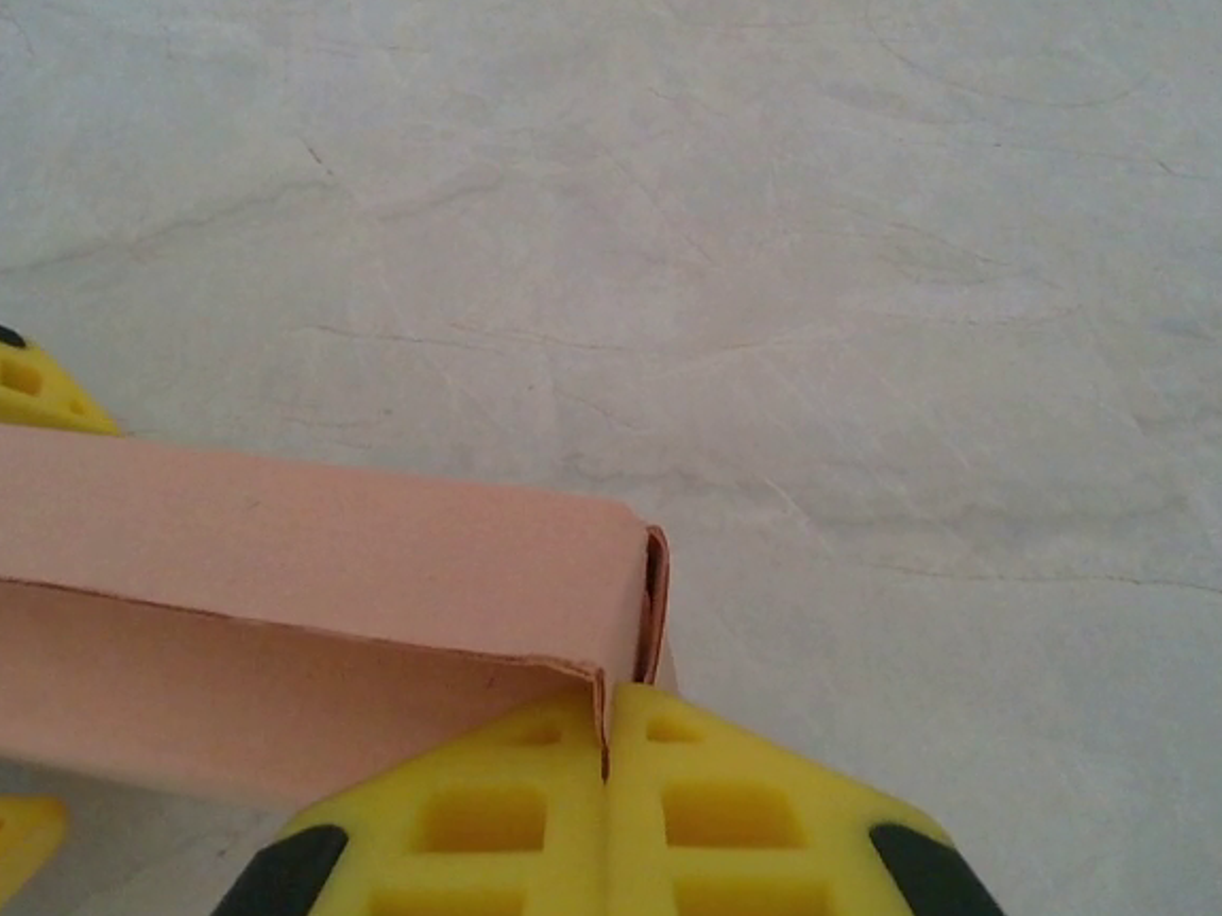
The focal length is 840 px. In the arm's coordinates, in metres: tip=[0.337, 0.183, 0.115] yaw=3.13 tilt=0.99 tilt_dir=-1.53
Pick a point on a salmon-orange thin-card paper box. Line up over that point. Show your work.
Salmon-orange thin-card paper box: at (94, 545)
Spot straight below the gripper: (604, 736)
Gap right in the picture ≈ -0.059 m
Gap up in the picture ≈ 0.019 m
Picture right, in the arm's axes = (cos(yaw), sin(yaw)) = (cos(3.13), sin(3.13)) = (-1.000, 0.012)
Picture up, in the arm's axes = (-sin(yaw), cos(yaw)) = (-0.012, -1.000)
Move = gap right × picture right + gap up × picture up = -0.059 × (-1.000, 0.012) + 0.019 × (-0.012, -1.000) = (0.059, -0.020) m
Goal = tip + move = (0.337, 0.183) + (0.059, -0.020) = (0.396, 0.163) m
Length of the move = √(0.059² + (-0.020)²) = 0.062 m
Already lined up (within 0.02 m)? 0.062 ≥ 0.02, so no
